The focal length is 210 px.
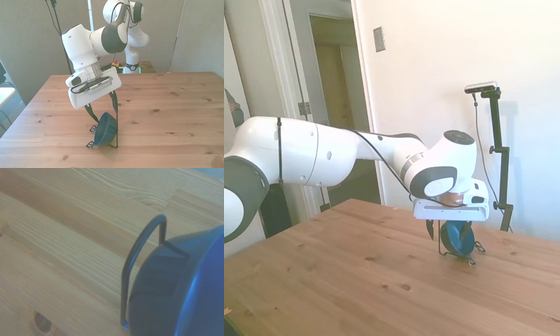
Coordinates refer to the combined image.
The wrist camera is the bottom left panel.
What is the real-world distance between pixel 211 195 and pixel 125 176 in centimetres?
11.8

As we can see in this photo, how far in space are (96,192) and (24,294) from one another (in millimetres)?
163

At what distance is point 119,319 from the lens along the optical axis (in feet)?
0.750

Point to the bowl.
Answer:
(182, 287)

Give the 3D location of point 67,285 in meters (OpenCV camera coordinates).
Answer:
(-0.051, 0.038, 0.251)

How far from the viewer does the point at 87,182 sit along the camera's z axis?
0.312m

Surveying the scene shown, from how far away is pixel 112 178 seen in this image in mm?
309

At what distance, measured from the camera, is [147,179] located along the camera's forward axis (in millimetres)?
301

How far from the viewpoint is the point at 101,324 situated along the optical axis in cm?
22.9

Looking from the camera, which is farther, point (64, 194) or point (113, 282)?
point (64, 194)

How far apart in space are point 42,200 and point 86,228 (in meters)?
0.081

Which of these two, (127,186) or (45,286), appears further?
(127,186)

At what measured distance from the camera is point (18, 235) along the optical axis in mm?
288

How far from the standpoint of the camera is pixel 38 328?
0.770ft

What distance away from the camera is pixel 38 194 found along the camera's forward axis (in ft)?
1.024

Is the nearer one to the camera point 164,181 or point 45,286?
point 45,286

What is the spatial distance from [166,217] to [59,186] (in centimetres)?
15.9

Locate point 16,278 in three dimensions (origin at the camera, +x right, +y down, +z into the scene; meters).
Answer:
(-0.115, 0.030, 0.262)
